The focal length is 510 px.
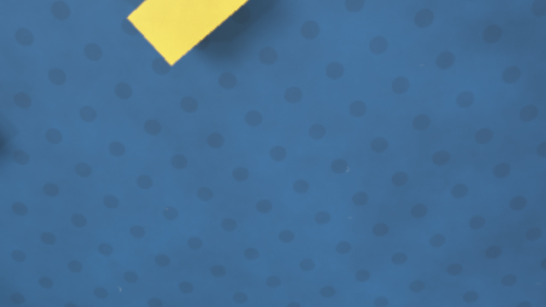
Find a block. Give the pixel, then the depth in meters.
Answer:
[191,2], 0.293 meters

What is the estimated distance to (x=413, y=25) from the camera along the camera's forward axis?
35.3cm

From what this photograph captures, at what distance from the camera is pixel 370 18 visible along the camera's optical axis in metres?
0.351

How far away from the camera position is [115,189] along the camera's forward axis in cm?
41.3

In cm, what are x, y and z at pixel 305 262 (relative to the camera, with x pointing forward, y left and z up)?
(44.5, -2.8, -9.5)

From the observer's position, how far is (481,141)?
393 millimetres

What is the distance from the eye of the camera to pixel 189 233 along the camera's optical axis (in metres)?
0.432

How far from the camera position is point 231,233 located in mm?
432

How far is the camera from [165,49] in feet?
1.003

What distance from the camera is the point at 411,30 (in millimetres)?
355
